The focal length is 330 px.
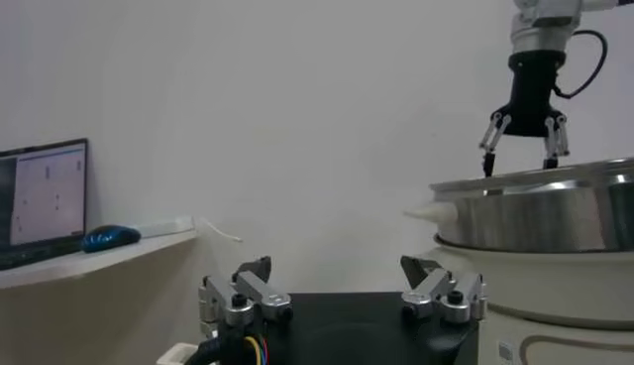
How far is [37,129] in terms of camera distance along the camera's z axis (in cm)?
82.8

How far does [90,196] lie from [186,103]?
335 mm

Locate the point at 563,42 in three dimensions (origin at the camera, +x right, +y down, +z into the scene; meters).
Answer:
(0.324, -0.190, 0.429)

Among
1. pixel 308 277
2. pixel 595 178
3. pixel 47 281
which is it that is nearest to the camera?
pixel 595 178

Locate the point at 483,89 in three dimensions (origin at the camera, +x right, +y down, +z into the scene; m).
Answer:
(0.365, -0.213, 0.720)

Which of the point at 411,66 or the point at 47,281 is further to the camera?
the point at 411,66

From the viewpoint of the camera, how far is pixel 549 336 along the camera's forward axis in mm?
292

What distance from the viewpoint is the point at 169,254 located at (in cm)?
77.2

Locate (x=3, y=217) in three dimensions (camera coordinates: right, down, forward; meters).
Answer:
(-0.783, 0.079, 0.797)

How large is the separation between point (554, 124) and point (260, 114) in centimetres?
57.2

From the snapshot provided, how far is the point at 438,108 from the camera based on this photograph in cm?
72.8

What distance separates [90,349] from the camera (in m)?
0.783

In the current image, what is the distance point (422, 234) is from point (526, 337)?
41.3 cm

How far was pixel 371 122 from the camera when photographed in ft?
2.429

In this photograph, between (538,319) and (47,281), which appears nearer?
(538,319)

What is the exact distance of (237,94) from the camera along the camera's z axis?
2.543 feet

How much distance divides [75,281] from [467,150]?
982mm

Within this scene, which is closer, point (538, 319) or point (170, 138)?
point (538, 319)

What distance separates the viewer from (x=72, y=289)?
2.605 ft

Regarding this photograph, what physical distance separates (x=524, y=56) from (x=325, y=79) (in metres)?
0.418

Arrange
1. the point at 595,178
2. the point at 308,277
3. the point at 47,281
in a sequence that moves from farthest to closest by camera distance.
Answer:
the point at 308,277 > the point at 47,281 > the point at 595,178

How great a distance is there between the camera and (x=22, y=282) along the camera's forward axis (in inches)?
16.12

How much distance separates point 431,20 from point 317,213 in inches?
20.13
